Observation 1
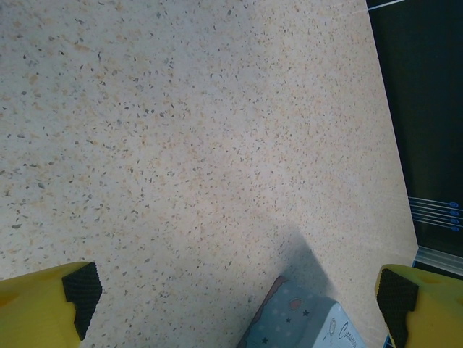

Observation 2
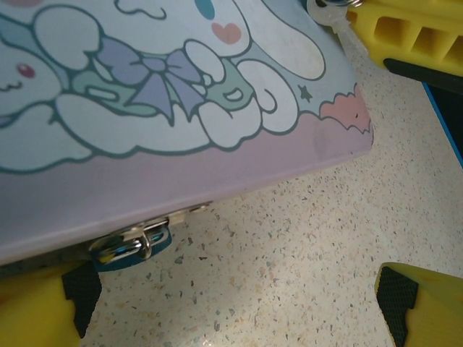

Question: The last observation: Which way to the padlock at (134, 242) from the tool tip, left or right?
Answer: left

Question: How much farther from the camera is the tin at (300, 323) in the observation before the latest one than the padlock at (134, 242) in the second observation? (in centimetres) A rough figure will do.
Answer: 21

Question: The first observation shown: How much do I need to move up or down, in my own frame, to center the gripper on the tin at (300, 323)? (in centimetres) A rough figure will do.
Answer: 20 down

